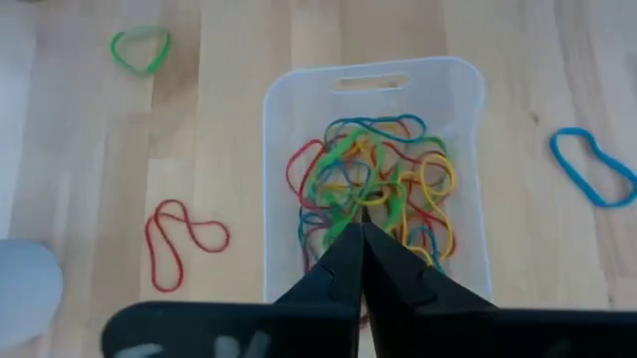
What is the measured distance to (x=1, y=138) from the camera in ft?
1.08

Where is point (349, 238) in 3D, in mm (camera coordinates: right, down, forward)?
(8, 16, 91)

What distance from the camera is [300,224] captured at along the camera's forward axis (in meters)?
0.27

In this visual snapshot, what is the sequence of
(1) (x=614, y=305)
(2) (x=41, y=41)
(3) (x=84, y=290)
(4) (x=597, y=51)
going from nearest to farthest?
(1) (x=614, y=305), (4) (x=597, y=51), (3) (x=84, y=290), (2) (x=41, y=41)

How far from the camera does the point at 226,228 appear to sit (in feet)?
0.93

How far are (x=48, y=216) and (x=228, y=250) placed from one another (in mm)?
187

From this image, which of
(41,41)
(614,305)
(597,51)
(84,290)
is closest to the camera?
(614,305)

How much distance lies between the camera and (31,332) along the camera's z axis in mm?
274

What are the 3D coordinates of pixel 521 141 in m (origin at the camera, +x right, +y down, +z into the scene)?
(0.164, -0.033, 0.262)

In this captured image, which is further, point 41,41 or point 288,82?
point 41,41

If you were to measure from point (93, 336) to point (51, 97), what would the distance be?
9.51 inches

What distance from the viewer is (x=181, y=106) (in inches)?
12.13

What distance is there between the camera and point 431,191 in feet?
0.82

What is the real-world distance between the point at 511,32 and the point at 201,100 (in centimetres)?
28.7

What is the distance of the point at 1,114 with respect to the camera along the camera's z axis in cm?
33.3

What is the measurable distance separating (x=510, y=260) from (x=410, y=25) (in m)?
0.22

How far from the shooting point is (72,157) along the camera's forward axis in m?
0.31

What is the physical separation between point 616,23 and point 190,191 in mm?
394

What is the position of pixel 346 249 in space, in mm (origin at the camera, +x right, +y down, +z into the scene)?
(7, 17, 84)

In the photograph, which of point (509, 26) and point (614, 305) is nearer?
point (614, 305)

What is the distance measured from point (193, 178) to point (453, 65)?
0.25 m

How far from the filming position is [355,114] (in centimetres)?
28.3
